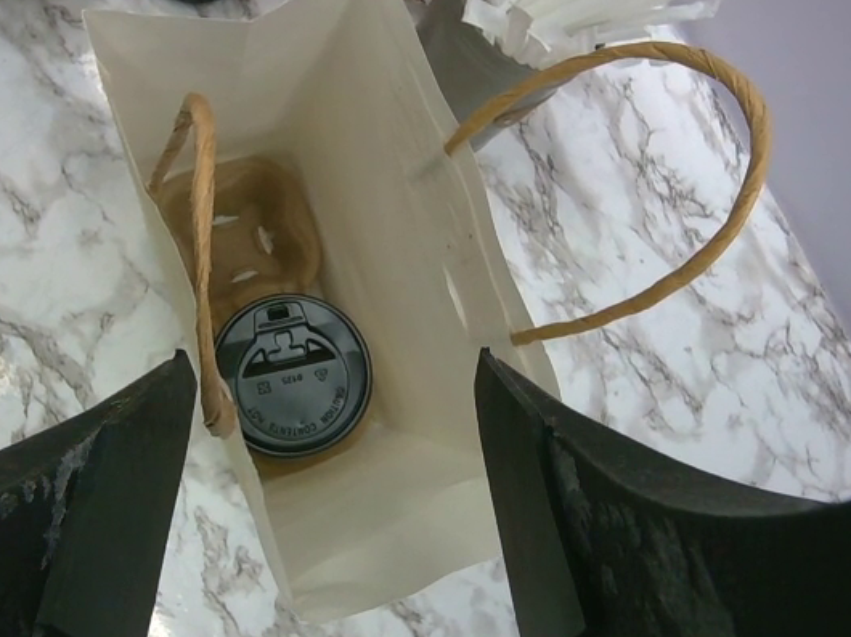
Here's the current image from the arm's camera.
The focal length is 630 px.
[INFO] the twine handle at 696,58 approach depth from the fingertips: 7.1 centimeters.
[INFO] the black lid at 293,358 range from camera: 33.7 centimeters.
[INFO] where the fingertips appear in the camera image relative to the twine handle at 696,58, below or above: Below.
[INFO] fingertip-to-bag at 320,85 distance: 20.4 centimeters.
